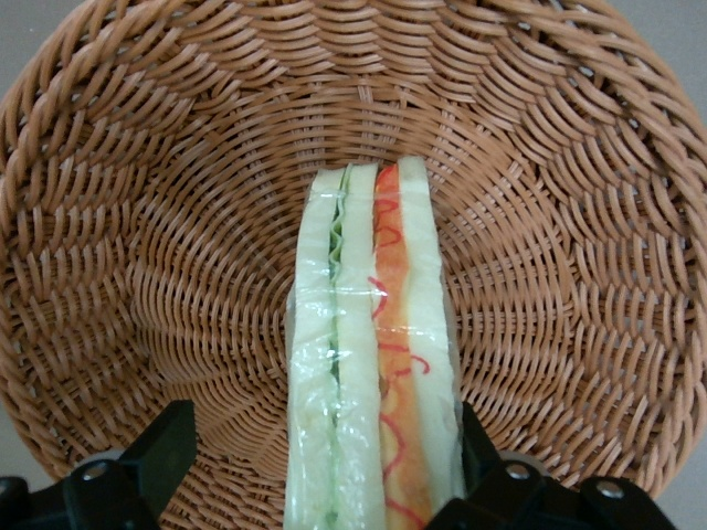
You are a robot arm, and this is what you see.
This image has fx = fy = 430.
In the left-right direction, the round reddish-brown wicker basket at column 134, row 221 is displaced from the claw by 9.2 centimeters to the left.
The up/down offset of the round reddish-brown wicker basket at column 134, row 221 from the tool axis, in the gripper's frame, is 6.8 centimeters up.
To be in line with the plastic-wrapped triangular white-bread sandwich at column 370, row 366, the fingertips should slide 1.6 centimeters to the right.
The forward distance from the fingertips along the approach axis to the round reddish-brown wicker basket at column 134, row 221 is 5.0 centimeters.
